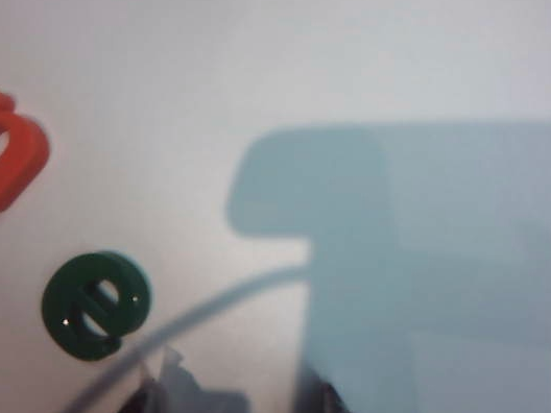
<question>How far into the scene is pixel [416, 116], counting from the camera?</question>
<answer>10.4 cm.</answer>
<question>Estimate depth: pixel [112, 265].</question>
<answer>10.8 cm.</answer>
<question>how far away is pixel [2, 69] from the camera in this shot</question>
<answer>12.0 cm.</answer>
